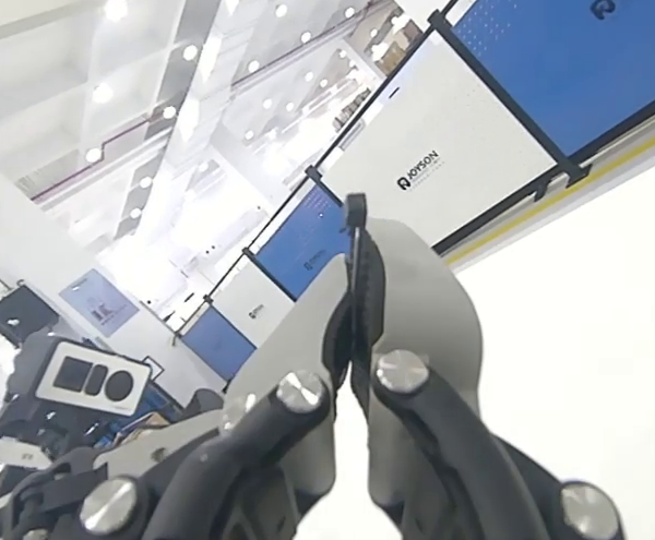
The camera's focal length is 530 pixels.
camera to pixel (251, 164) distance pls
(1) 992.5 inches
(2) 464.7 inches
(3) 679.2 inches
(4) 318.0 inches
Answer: 4
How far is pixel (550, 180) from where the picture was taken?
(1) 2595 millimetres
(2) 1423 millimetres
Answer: 1
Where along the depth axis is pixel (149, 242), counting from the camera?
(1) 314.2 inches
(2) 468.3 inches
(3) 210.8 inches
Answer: 1
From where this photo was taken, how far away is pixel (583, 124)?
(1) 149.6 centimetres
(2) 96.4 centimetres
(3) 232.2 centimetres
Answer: 3
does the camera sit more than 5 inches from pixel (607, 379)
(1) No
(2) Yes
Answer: 2
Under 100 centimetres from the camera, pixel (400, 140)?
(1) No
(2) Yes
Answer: 1
